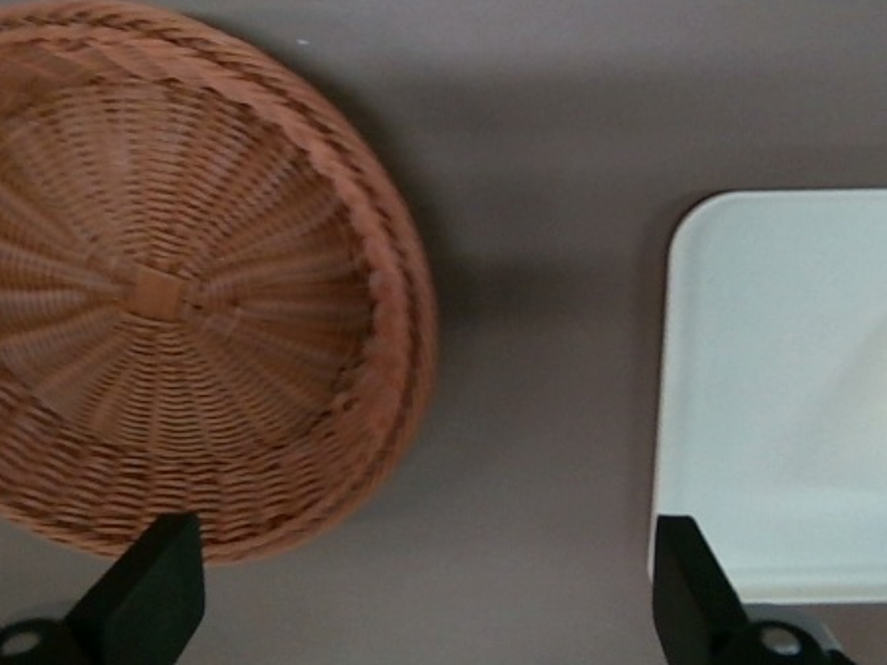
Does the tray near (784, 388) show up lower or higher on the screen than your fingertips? Higher
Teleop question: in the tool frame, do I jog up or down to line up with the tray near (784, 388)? Down
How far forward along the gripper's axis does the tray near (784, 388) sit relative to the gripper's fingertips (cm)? 26.6 centimeters
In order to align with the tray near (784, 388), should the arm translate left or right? Right
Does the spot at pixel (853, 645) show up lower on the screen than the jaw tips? Yes
